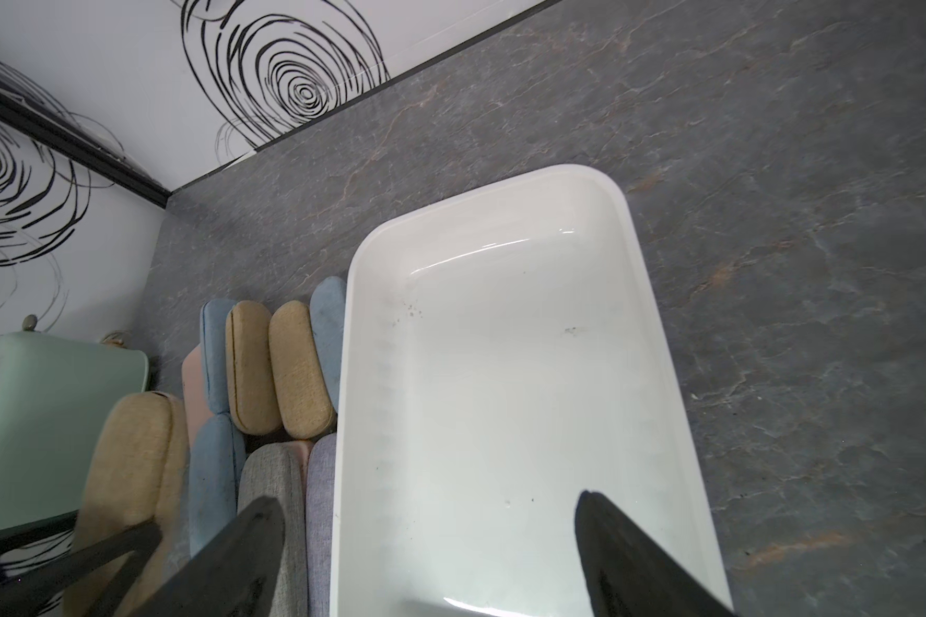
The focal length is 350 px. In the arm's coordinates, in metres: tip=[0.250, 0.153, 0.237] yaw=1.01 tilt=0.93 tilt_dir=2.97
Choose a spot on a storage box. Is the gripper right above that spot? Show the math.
Storage box: pixel (637, 261)
Where the gripper would land: (555, 480)
Offset right in the image ≈ 0.078 m
Offset up in the image ≈ 0.131 m
Image right, in the arm's axes = (cos(yaw), sin(yaw)) = (cos(1.01), sin(1.01)) = (0.532, 0.847)
Image up, in the arm's axes = (-sin(yaw), cos(yaw)) = (-0.847, 0.532)
Move = offset right · image right + offset up · image up = 0.078 · (0.532, 0.847) + 0.131 · (-0.847, 0.532) = (-0.069, 0.136) m
Target = tip + move = (0.250, 0.153) + (-0.069, 0.136) = (0.181, 0.289) m
Distance to move = √((-0.069)² + 0.136²) = 0.153 m
Lined up (within 0.02 m)? 0.153 ≥ 0.02, so no
